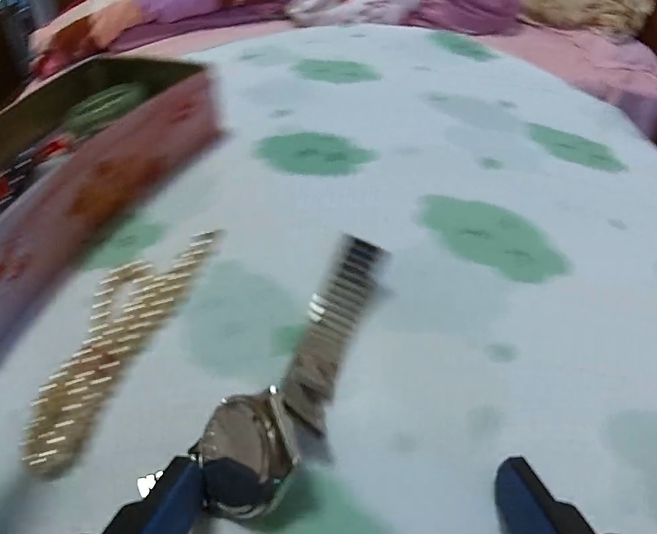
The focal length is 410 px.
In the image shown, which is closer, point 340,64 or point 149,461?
point 149,461

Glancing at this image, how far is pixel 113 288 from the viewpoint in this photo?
160 millimetres

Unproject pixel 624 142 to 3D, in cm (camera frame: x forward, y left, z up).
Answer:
(22.9, -20.7, 10.3)

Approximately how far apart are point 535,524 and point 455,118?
23.0 cm

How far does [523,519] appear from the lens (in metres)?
0.077

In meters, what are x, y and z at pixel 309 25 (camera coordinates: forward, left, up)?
(0.860, 0.050, 0.587)

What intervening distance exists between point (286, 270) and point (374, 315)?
4.0cm

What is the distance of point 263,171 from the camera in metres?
0.209

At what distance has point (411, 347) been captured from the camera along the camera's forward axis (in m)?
0.134

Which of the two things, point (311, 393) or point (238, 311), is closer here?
point (311, 393)

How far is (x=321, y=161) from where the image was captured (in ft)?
0.693

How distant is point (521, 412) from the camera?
4.54 inches

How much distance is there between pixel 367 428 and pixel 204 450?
49 millimetres

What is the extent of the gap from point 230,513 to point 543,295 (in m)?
0.137

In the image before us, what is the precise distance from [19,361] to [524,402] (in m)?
0.200

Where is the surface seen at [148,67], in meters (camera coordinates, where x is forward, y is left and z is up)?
(0.245, 0.124, 0.146)

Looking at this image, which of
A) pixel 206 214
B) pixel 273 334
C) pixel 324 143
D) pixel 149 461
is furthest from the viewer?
pixel 324 143

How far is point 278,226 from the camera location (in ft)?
0.585

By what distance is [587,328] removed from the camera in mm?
135

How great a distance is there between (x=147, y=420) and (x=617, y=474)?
0.158 meters

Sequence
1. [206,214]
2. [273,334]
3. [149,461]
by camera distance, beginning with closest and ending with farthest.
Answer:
[149,461]
[273,334]
[206,214]

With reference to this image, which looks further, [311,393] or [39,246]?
[39,246]

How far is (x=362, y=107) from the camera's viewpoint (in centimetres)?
25.1
